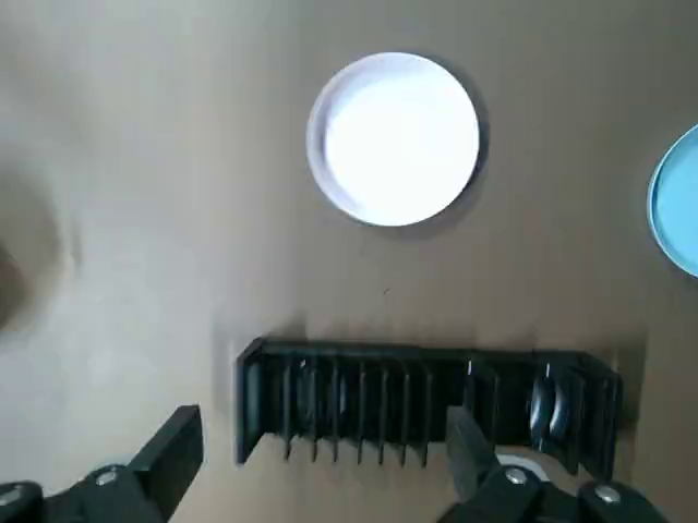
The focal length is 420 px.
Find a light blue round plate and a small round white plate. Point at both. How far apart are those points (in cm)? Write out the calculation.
Light blue round plate: at (677, 202), depth ≈ 47.4 cm
Small round white plate: at (393, 136), depth ≈ 48.2 cm
Offset in the image plane ≈ 33.1 cm
Depth offset = 48.2 - 47.4 = 0.8 cm
Total distance = √(offset in the image plane² + depth offset²) = √(33.1² + 0.8²) = 33.1 cm
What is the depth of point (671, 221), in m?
0.477
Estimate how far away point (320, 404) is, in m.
0.482
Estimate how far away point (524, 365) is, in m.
0.484
